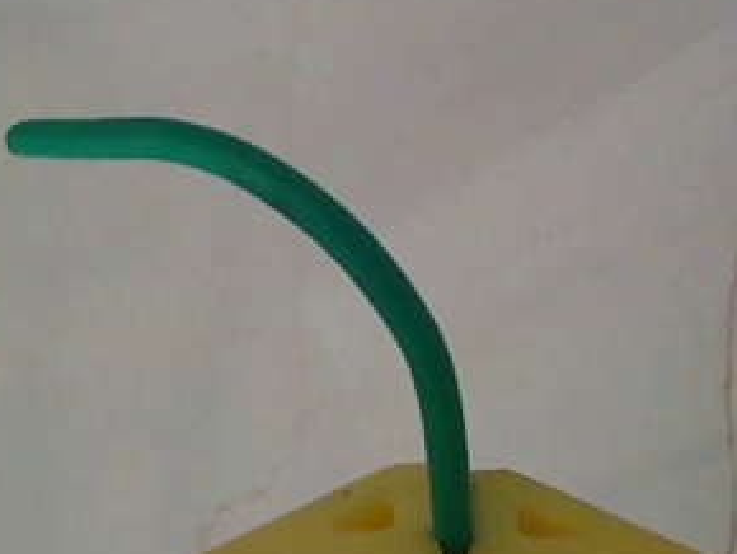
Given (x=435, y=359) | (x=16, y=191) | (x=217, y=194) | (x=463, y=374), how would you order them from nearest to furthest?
(x=435, y=359) → (x=463, y=374) → (x=217, y=194) → (x=16, y=191)

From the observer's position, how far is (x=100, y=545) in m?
0.221

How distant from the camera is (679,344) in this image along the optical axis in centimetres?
13.3

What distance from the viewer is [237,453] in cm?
19.1

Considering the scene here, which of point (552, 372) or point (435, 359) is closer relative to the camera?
point (435, 359)

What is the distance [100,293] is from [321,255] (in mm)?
63

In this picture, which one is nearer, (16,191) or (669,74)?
(669,74)

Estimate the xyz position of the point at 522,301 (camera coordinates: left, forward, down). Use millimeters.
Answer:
(-23, 148, 3)

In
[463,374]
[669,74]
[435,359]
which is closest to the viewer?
[435,359]

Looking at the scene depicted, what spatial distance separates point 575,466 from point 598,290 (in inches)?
1.02

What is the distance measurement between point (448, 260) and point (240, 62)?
2.26 inches

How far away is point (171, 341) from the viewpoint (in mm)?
200

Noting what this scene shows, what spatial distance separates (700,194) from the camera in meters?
0.129

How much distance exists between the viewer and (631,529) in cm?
8.0

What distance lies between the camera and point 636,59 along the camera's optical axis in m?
0.132

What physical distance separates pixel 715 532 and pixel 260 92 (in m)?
0.104

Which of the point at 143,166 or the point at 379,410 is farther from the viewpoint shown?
the point at 143,166

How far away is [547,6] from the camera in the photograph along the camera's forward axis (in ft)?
0.460

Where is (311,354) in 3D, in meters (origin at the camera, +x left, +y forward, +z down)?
(0.010, 0.177, 0.013)

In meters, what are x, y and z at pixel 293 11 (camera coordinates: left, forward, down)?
(0.013, 0.172, -0.046)

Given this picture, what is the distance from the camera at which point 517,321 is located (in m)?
0.149

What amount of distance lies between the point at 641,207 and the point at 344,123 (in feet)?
0.181
